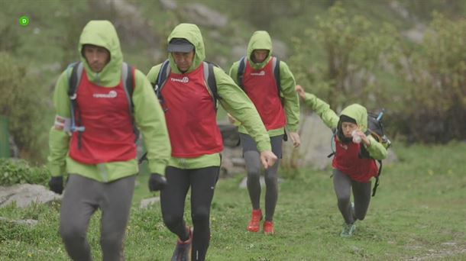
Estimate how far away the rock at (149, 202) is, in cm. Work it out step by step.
Opposite edges: (139, 204), (159, 200)
Actual span ≈ 33.6 cm
Span in pixels = √((159 - 139)² + (204 - 200)²) = 20 px
Focal length ≈ 820 px
Depth = focal length × actual span / span in pixels = 820 × 33.6 / 20 = 1377.6 cm
